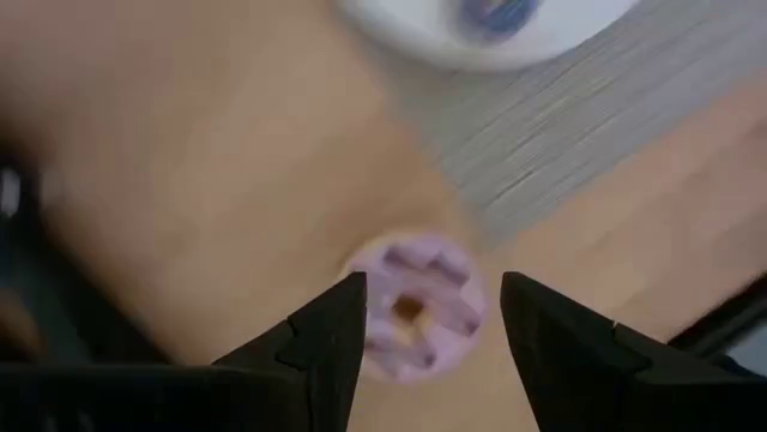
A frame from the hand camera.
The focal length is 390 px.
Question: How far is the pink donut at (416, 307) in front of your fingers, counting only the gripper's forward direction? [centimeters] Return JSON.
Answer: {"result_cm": 7.3}

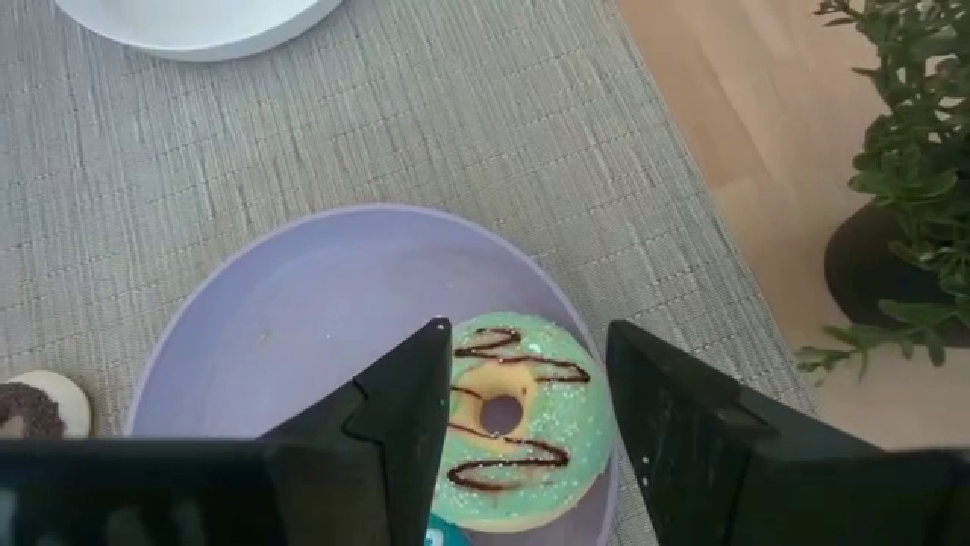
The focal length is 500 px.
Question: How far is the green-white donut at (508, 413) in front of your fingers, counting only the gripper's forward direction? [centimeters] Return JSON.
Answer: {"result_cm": 6.5}

